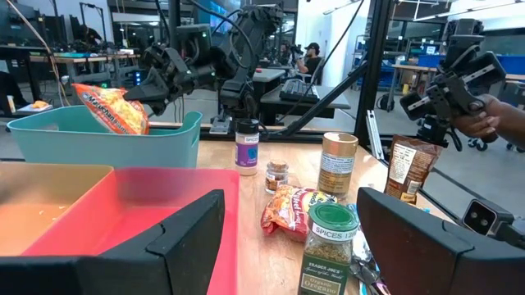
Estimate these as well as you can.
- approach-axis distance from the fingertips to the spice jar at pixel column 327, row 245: 87 millimeters.
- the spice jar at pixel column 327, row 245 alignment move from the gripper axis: 43 millimeters to the right, 97 millimeters down.
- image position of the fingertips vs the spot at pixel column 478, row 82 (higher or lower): Lower.
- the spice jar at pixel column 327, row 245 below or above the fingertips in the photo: Below.
